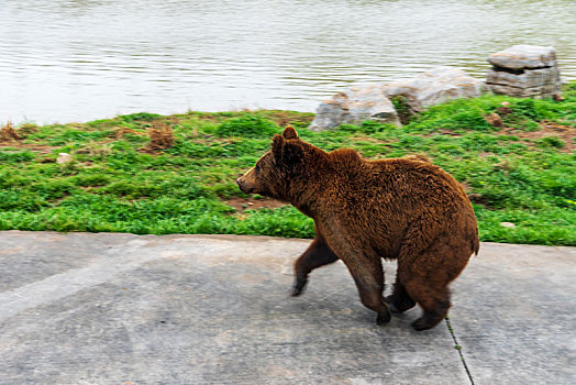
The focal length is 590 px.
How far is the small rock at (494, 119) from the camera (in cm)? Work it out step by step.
Endpoints: (485, 119), (502, 120)
True span ≈ 25.5 cm
Apparent span = √((502 - 485)² + (120 - 119)²) = 17 px
Distance = focal length · true span / apparent span = 590 · 25.5 / 17 = 885.0 cm
